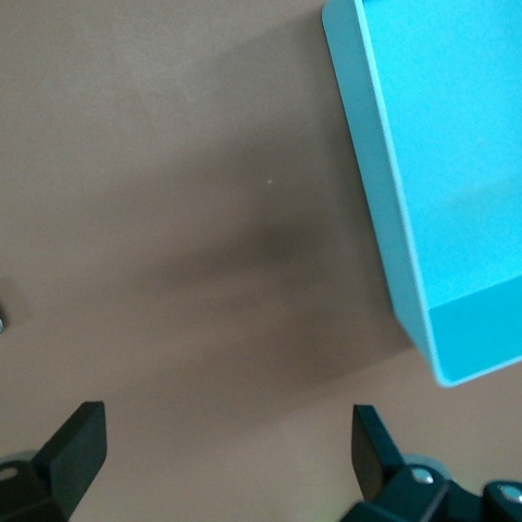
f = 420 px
<question>Quick one: gripper-relative move to the teal bin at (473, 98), all three components?</question>
<answer>Right 20.0 centimeters, up 17.9 centimeters, forward 22.2 centimeters.</answer>
